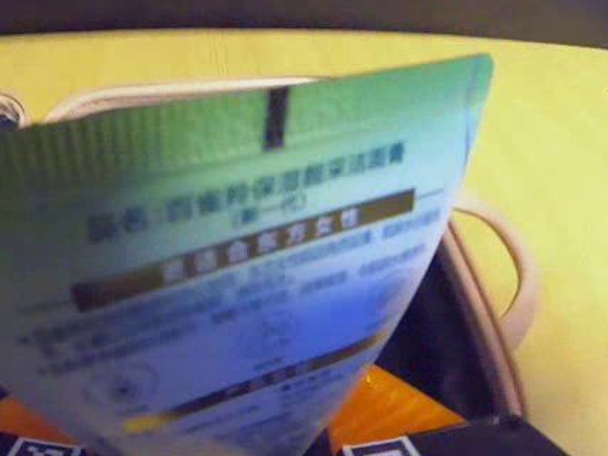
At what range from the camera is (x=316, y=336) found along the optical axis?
0.07 metres

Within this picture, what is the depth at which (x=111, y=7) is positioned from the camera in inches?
14.01

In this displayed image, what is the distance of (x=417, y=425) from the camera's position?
0.10 meters

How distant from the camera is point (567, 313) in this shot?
0.31 m

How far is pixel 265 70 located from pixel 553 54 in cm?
39.9

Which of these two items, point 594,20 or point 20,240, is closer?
point 20,240

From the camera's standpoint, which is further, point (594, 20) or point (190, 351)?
point (594, 20)

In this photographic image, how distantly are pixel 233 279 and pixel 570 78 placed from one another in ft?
1.96

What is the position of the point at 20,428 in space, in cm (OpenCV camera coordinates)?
(-6.0, 5.8, 8.1)

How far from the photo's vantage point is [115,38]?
40.0 centimetres

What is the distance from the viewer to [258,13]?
0.40 m

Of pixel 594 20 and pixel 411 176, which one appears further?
pixel 594 20

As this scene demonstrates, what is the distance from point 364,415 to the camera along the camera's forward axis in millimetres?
102

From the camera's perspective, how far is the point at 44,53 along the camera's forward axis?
0.38 meters

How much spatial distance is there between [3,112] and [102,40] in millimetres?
195

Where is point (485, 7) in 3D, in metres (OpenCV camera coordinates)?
(0.221, -0.264, 0.432)

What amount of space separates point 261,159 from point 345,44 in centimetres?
46.6

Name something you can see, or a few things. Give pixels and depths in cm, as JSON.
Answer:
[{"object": "flat skin care sachet", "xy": [189, 276], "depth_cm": 4.8}]
